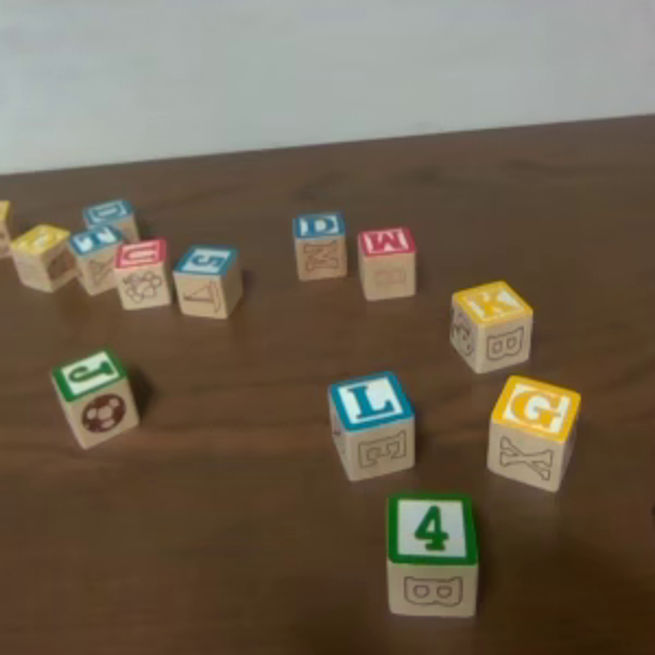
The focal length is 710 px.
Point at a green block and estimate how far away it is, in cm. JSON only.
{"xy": [86, 374], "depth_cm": 33.7}
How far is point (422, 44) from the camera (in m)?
0.582
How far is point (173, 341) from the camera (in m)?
0.402
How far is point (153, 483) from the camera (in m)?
0.316
